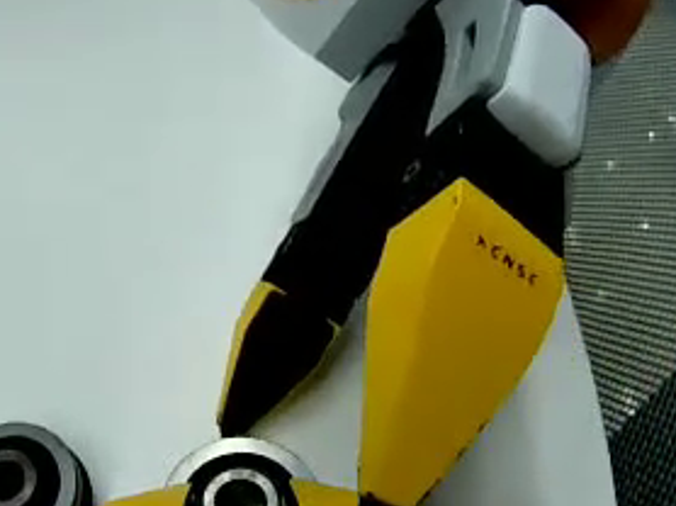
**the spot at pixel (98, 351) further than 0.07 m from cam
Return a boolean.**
true

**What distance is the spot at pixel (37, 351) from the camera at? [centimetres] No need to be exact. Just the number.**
16

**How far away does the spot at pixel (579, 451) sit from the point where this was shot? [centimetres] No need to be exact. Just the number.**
16

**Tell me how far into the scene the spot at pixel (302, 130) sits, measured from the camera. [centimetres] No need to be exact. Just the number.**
30

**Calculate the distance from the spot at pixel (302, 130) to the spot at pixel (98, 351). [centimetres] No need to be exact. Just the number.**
18

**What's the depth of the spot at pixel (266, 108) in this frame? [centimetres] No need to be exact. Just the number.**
31

